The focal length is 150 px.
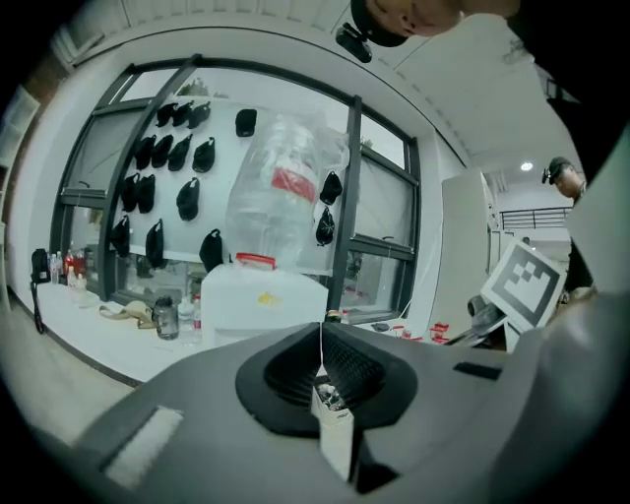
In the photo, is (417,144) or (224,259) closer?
(224,259)

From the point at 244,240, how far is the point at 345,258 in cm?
80.8

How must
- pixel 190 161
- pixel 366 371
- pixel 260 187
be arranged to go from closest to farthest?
pixel 366 371
pixel 260 187
pixel 190 161

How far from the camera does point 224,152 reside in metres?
0.794

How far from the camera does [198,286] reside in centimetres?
79.3

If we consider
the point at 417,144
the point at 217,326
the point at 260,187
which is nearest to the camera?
the point at 217,326

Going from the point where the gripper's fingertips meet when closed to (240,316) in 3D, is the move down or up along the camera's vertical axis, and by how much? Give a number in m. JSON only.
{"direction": "down", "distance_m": 0.088}

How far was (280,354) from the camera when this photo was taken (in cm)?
6.2

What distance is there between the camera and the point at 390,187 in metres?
1.274

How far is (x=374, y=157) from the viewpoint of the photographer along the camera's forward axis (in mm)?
1158

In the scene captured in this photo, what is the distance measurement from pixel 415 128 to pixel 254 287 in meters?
2.265

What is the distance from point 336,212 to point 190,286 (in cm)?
114.4

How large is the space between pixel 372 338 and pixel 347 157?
0.523 metres

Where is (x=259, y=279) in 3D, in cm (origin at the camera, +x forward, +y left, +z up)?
(31.2, 12.8, -6.4)

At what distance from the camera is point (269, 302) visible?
307 millimetres

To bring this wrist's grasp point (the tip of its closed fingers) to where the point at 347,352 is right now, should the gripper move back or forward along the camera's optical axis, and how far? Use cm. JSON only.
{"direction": "back", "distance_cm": 3.8}

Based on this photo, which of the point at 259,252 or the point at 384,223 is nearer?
the point at 259,252

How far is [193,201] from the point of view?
710 millimetres

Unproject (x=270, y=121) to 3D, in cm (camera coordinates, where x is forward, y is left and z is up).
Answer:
(36.0, 14.4, 39.7)

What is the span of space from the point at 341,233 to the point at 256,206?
30.74 inches

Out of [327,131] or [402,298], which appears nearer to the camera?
[327,131]

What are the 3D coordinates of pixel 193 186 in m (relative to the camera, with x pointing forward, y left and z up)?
(0.719, 0.767, 0.396)

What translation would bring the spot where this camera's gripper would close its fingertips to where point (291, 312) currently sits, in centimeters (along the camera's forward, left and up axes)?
(22.2, 6.8, -9.4)

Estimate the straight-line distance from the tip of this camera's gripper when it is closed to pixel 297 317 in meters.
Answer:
0.260

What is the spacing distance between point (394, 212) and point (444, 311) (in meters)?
1.042

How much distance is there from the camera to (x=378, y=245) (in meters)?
1.198

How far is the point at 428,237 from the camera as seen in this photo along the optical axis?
1284 mm
